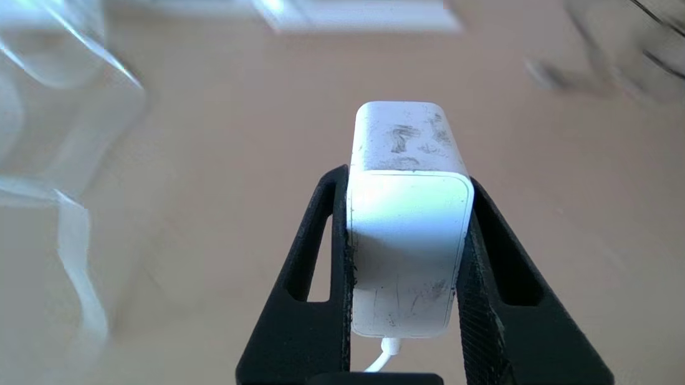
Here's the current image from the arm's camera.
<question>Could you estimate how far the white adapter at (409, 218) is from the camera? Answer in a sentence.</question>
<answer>The scene depth at the white adapter at (409, 218) is 9.9 centimetres.</answer>
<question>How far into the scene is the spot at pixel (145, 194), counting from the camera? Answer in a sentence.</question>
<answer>In camera coordinates, the spot at pixel (145, 194) has a depth of 26.2 centimetres.</answer>
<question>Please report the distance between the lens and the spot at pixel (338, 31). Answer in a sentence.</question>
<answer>In camera coordinates, the spot at pixel (338, 31) has a depth of 33.5 centimetres.</answer>
